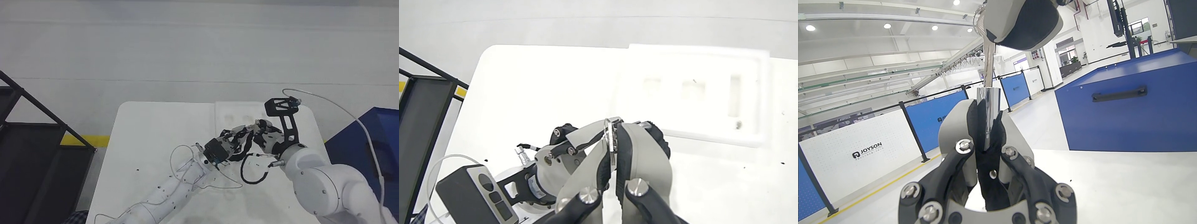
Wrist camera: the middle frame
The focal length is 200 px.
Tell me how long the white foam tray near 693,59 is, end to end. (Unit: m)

0.305m.

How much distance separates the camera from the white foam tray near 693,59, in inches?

17.7in.

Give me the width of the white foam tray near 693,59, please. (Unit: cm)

21.0cm.

